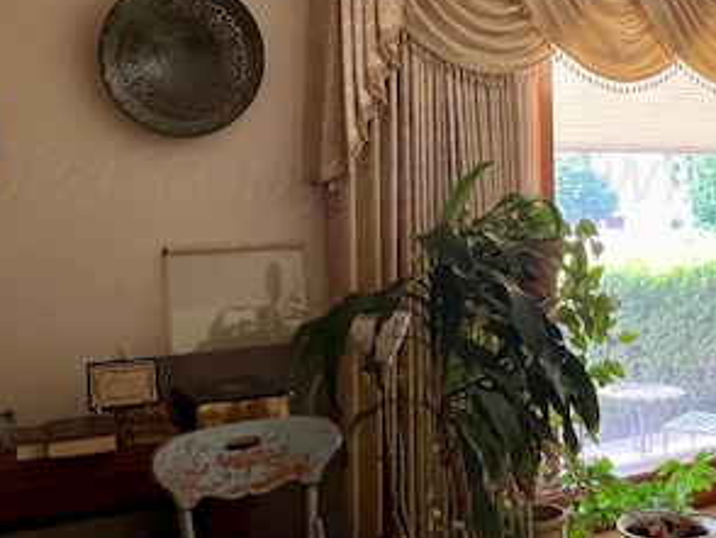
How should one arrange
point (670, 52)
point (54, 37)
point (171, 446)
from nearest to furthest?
point (171, 446)
point (54, 37)
point (670, 52)

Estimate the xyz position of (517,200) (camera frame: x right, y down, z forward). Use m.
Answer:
(0.50, -0.21, 2.91)

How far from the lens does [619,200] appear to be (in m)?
3.97

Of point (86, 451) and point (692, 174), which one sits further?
point (692, 174)

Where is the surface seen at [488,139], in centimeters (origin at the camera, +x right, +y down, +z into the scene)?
(48, -47, 343)

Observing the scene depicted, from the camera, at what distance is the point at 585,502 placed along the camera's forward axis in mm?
3358

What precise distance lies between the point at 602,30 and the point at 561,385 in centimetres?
168

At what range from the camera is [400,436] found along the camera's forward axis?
10.6 feet

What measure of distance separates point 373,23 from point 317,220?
0.69 m

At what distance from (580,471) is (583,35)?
1651 mm

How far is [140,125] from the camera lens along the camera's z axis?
301cm

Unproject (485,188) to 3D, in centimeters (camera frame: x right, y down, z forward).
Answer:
(47, -29, 341)

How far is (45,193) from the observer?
115 inches

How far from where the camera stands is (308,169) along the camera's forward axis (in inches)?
126

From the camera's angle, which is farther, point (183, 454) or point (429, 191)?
point (429, 191)

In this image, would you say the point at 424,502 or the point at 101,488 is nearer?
the point at 101,488

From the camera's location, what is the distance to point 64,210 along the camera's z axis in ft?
9.68

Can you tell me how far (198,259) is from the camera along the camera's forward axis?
311 cm

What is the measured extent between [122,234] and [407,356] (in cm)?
99

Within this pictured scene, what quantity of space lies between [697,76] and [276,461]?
2.44 m

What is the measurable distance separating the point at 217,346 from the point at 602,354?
5.54 ft

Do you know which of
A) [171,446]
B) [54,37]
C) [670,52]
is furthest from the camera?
[670,52]

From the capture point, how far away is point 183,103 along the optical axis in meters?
3.03
